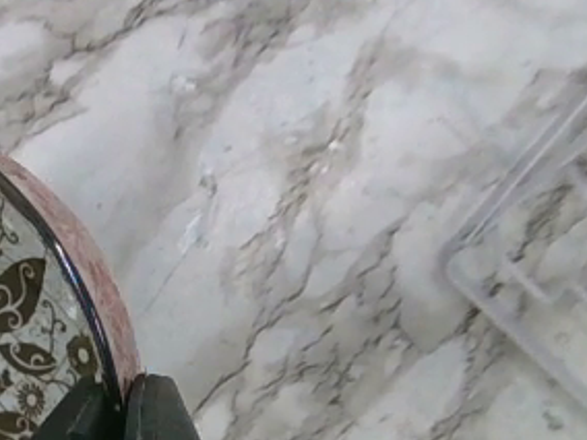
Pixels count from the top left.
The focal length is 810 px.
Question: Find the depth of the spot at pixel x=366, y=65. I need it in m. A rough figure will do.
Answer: 0.37 metres

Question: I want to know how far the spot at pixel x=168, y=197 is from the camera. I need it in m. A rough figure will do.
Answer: 0.34 metres

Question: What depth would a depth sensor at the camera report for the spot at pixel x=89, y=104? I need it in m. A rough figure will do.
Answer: 0.34 metres

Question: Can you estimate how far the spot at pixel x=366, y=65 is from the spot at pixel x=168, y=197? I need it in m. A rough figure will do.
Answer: 0.11 metres

